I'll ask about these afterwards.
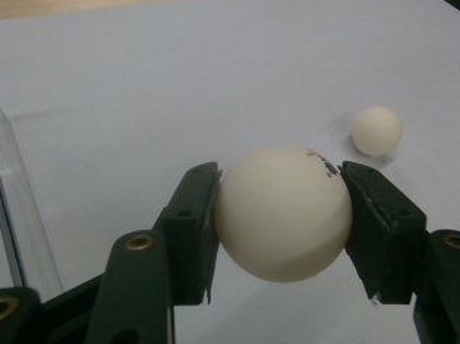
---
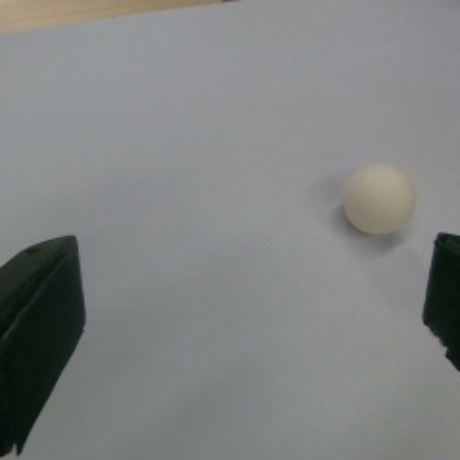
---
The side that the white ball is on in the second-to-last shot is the right.
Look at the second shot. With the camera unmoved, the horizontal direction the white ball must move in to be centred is left.
